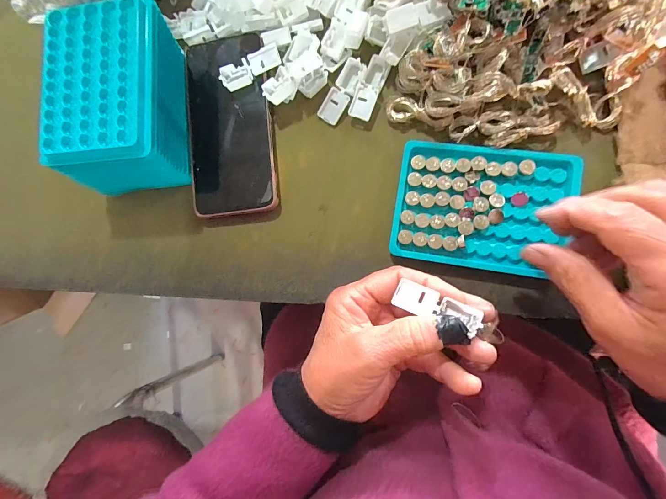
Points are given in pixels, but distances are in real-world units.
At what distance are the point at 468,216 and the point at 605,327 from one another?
0.363 feet

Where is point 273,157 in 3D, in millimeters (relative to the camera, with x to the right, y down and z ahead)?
(-54, -82, 299)

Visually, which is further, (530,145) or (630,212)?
(530,145)

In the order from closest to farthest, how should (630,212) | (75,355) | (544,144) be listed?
1. (630,212)
2. (544,144)
3. (75,355)

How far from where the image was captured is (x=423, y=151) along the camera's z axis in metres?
0.280

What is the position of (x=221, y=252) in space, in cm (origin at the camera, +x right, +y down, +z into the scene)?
(-10.5, 0.2, 30.7)

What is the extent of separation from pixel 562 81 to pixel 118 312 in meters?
1.213

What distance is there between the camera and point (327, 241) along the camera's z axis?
294 millimetres

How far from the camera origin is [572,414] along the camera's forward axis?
0.332 meters

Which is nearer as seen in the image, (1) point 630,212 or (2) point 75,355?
(1) point 630,212

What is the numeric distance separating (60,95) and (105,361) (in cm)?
106.3

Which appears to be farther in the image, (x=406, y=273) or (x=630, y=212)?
(x=406, y=273)

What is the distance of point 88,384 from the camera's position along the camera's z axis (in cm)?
105.0

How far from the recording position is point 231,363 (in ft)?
3.332

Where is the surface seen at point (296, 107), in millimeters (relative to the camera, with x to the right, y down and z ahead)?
(-35, -130, 306)

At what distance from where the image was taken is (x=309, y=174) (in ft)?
0.982

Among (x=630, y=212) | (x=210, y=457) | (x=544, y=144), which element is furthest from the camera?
(x=544, y=144)

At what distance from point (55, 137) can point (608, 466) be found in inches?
20.95

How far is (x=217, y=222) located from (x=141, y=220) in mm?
81

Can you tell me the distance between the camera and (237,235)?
306mm

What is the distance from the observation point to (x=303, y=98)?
30.6 centimetres

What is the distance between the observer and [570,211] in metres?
0.207

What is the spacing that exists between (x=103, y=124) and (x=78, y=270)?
164 mm
